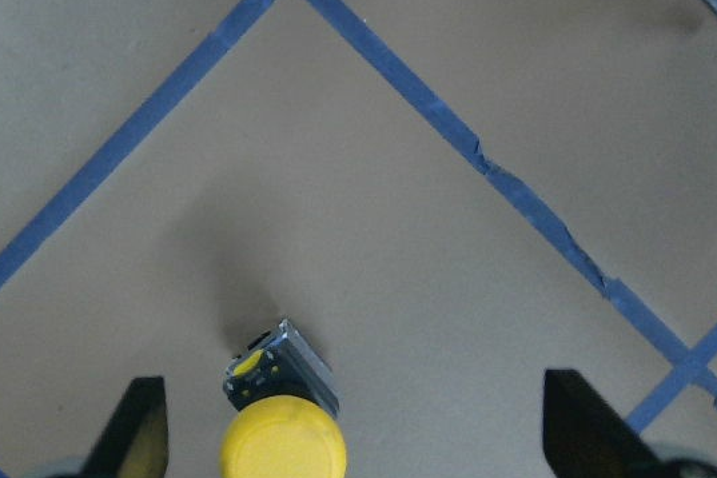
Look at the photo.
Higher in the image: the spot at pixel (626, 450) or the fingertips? The fingertips
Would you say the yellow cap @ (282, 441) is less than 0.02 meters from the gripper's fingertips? No
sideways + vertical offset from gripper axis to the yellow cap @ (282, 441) Left by 0.019 meters / down by 0.026 meters
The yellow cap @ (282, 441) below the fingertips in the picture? Yes
